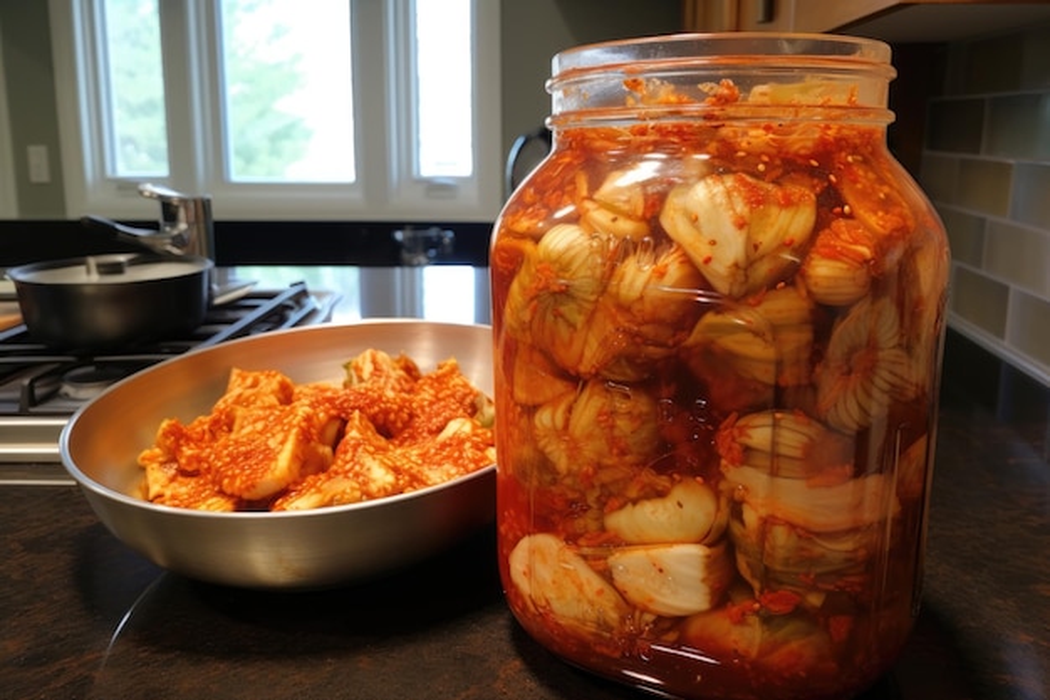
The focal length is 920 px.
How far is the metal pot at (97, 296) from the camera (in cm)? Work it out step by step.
Edge pixels: (19, 309), (211, 289)
Actual size ≈ 19.1 cm
Size in pixels = √((211 - 19)² + (309 - 289)²) = 193 px
Depth = focal length · actual size / size in pixels = 920 · 19.1 / 193 = 91.0 cm
